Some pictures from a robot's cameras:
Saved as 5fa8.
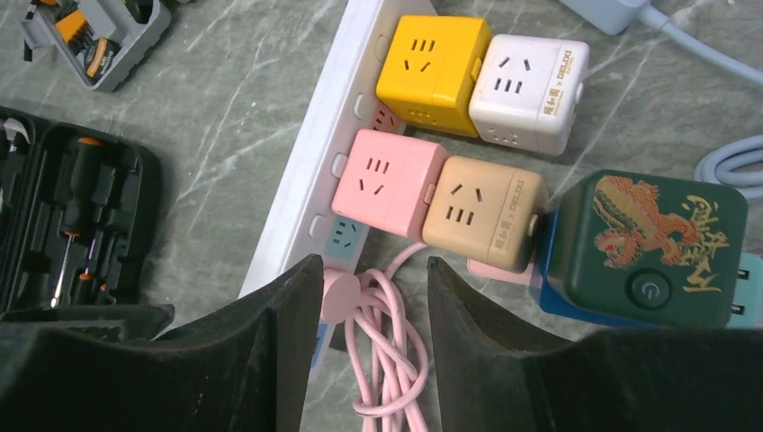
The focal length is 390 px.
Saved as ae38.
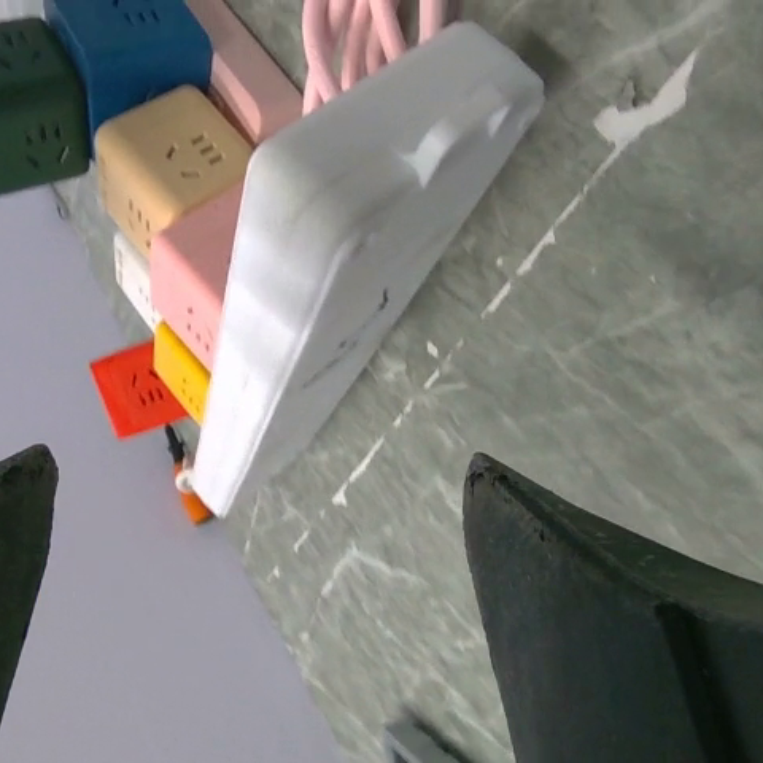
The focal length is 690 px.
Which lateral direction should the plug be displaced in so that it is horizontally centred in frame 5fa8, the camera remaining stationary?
left
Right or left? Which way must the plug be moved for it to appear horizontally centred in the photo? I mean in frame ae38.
right
